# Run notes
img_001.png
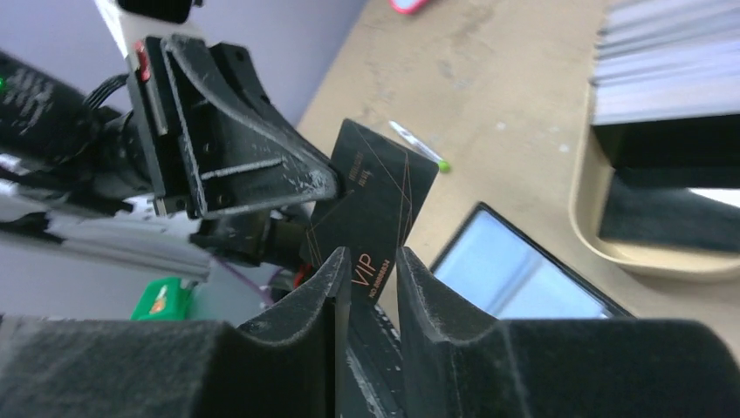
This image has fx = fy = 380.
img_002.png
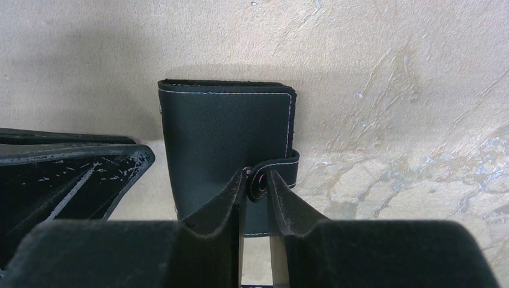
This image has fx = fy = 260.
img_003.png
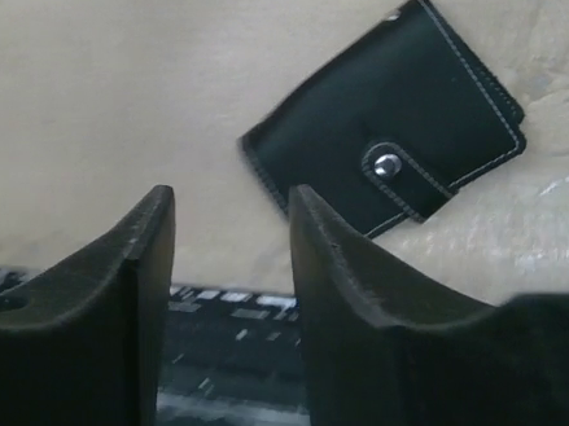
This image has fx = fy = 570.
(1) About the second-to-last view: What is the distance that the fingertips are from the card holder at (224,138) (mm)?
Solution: 28 millimetres
